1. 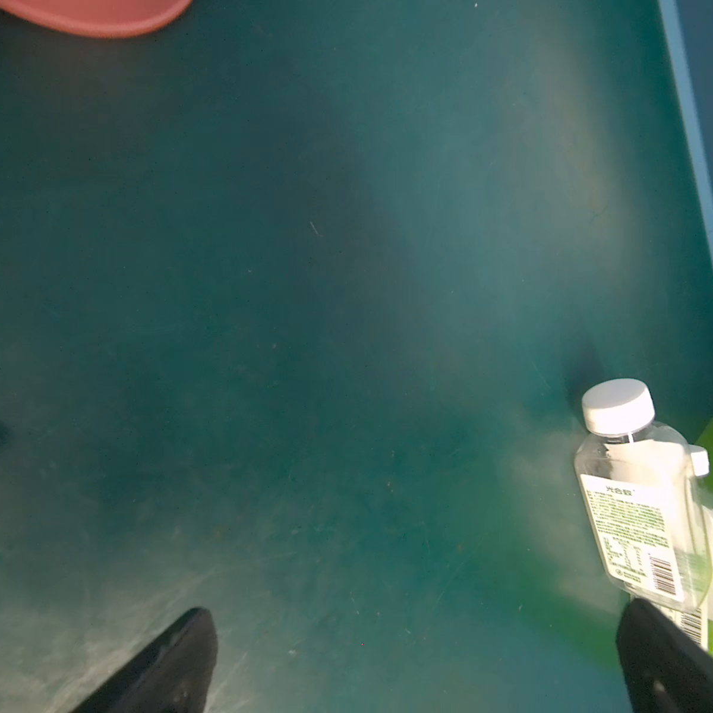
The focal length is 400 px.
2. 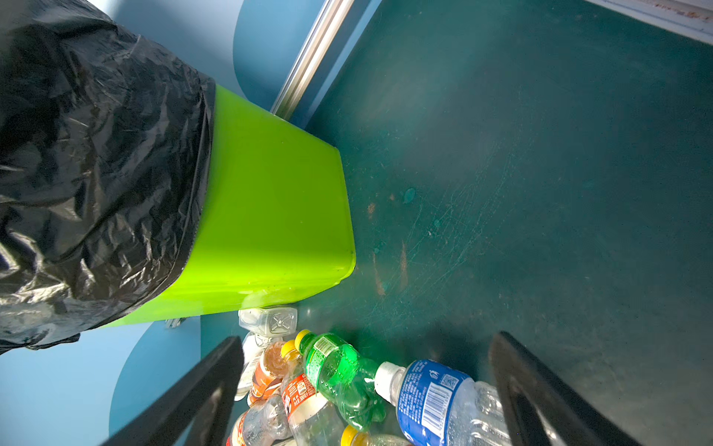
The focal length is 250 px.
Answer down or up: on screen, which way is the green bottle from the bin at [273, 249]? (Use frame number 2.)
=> down
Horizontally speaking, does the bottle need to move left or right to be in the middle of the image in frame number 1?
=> left
